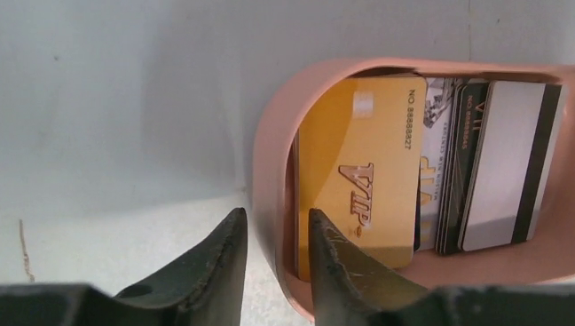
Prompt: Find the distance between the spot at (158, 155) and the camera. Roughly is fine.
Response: I'd estimate 147 millimeters.

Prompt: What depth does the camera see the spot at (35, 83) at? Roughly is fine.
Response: Looks like 127 millimeters.

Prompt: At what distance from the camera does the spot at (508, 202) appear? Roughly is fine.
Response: Roughly 199 millimeters.

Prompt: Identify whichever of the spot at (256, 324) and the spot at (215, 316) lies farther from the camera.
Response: Farther: the spot at (256, 324)

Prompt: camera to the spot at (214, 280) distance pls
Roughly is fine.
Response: It's 79 millimeters away.

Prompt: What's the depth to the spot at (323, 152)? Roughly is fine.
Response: The camera is 150 millimeters from the spot at (323, 152).

